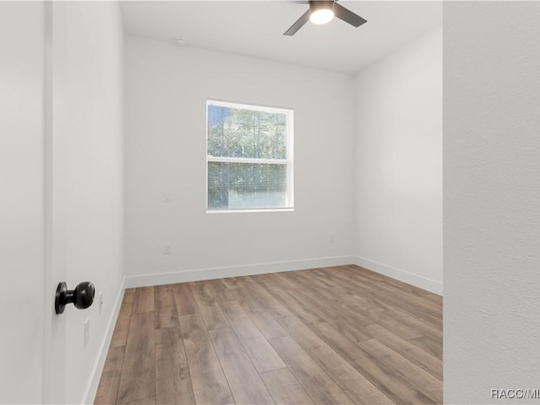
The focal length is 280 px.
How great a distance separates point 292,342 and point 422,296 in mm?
1705

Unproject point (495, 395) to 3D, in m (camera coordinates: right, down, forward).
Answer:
(0.56, 0.48, 0.72)

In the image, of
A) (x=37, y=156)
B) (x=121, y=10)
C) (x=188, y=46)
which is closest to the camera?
(x=37, y=156)

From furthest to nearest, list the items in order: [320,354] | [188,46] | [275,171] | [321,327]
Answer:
[275,171], [188,46], [321,327], [320,354]

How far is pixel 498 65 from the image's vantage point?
2.29 ft

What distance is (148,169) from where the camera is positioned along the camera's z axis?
3.11 m

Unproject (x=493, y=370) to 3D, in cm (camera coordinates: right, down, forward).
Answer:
(55, 42, 72)

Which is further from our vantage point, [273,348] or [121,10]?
[121,10]

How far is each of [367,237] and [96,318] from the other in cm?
339

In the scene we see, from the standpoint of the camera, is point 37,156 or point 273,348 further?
point 273,348

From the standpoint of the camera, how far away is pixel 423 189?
3178 mm

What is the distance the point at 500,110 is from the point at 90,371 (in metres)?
1.91

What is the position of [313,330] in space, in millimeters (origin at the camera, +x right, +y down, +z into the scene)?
(325, 966, 2123)

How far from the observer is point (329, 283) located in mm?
3272

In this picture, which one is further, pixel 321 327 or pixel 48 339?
pixel 321 327

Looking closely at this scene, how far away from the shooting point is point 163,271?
3.16 m

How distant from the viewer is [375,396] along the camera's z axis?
144cm

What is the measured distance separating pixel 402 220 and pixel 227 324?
2.42 m

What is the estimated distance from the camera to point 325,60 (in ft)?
12.3

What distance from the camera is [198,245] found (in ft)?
10.9

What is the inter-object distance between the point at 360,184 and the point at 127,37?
3452 millimetres

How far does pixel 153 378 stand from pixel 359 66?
4213 millimetres

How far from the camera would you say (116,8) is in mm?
2335
